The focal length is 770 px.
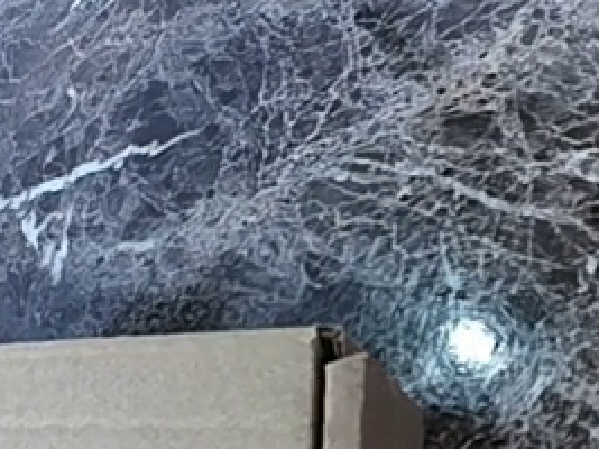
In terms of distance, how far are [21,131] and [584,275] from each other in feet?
0.795

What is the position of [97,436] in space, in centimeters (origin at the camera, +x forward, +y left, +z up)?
(11.7, 3.3, -3.3)

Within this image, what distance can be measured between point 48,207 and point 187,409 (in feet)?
0.575

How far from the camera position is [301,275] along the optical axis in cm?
17.9

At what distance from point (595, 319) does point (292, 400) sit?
0.061m

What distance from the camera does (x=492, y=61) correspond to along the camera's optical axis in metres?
0.166

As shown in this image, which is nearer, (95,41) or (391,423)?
(391,423)

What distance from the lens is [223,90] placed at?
22.4 centimetres

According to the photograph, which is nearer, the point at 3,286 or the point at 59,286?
the point at 59,286

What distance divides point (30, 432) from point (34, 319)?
0.431ft

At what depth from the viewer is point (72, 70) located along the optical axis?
292 mm

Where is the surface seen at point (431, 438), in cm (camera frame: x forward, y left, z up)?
(14.3, -2.6, -4.1)

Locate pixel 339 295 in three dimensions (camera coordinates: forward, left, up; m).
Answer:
(0.170, -0.009, -0.016)

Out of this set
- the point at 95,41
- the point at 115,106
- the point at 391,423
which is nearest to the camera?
the point at 391,423

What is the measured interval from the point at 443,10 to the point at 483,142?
0.134 ft

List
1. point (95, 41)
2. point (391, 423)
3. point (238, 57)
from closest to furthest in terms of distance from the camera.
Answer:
point (391, 423) → point (238, 57) → point (95, 41)

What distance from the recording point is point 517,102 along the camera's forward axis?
15.9 centimetres

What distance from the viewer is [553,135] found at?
150mm

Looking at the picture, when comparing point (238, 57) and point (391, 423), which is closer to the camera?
point (391, 423)

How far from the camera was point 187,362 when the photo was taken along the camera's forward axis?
0.114m

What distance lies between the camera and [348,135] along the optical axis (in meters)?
0.185

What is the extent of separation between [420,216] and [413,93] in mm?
32

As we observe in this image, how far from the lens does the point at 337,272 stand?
17.2cm
